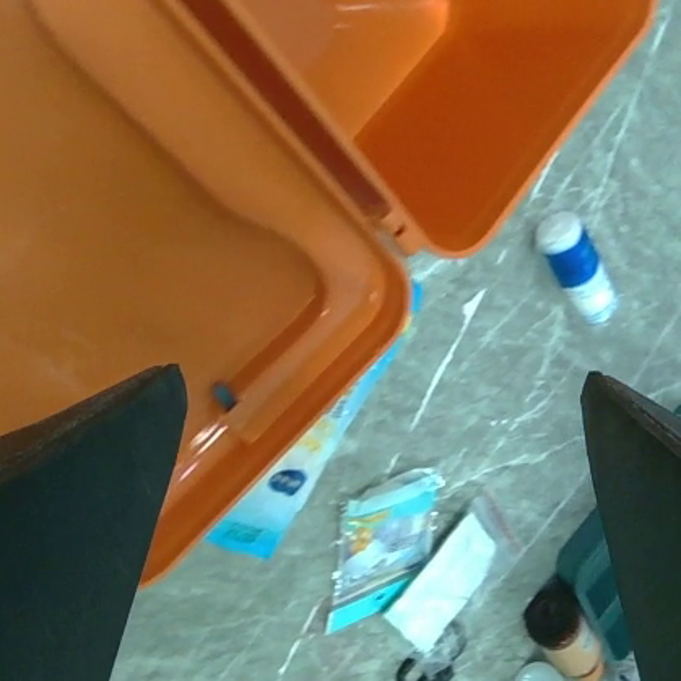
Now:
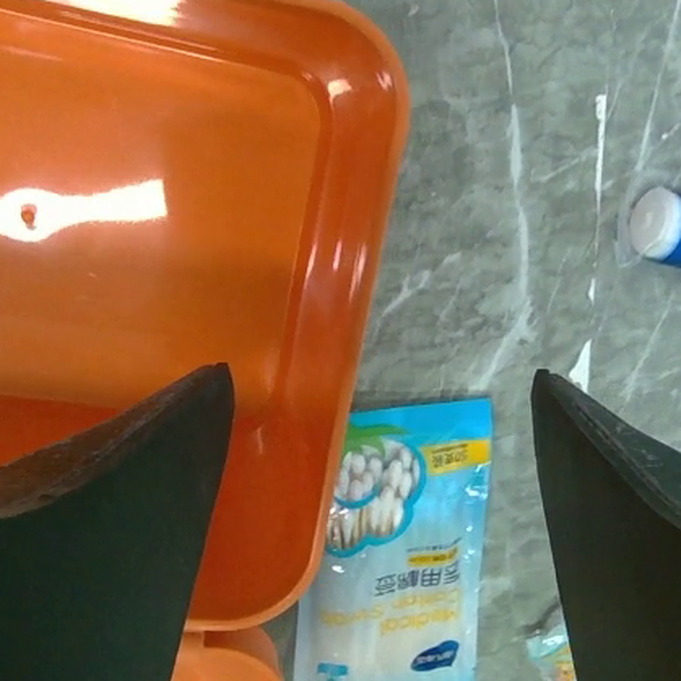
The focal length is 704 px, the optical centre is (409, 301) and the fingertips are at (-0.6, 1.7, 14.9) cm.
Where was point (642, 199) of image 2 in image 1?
[553, 215]
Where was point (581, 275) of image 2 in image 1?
[501, 242]
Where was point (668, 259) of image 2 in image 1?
[556, 256]
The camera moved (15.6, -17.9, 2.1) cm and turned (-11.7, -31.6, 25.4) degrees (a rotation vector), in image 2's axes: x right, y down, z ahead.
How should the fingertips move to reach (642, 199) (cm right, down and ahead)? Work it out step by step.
Match in image 1: (553, 215)
Lens distortion: small
Corrected for the turn = (553, 215) rotated by (11.7, 31.6, -25.4) degrees = (960, -175)
Shift in y = -175 - 199 = -374 px
Pixels from centre = -175 - 301 = -476 px
Depth = (focal length × move down - pixels from centre × move ahead) / shift = (704 × (-17.9) - (-476) × 2.1) / (-374) = (-12601.6 - (-999.6)) / (-374) = -11602 / (-374) = 31.0 cm
Right of the camera = (x - centre x) × depth / focal length = (642 - 409) × 31.0 / 704 = 10.3 cm
Down from the camera = (y - centre y) × depth / focal length = (199 - 301) × 31.0 / 704 = -4.5 cm
From the fingertips = (right, down, depth) - fingertips = (10.3, -4.5, 31.0) - (-0.6, 1.7, 14.9) = (10.9, -6.2, 16.1) cm
Between the fingers? no
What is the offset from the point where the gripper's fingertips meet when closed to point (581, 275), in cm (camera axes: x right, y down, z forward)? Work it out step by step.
Match in image 1: (501, 242)
Lens distortion: small
Corrected for the turn = (501, 242) rotated by (11.7, 31.6, -25.4) degrees = (893, -92)
Shift in y = -92 - 275 = -367 px
Pixels from centre = -92 - 301 = -393 px
Depth = (focal length × move down - pixels from centre × move ahead) / shift = (704 × (-17.9) - (-393) × 2.1) / (-367) = (-12601.6 - (-825.3)) / (-367) = -11776.3 / (-367) = 32.1 cm
Right of the camera = (x - centre x) × depth / focal length = (581 - 409) × 32.1 / 704 = 7.8 cm
Down from the camera = (y - centre y) × depth / focal length = (275 - 301) × 32.1 / 704 = -1.2 cm
From the fingertips = (right, down, depth) - fingertips = (7.8, -1.2, 32.1) - (-0.6, 1.7, 14.9) = (8.4, -2.9, 17.2) cm
Between the fingers? no
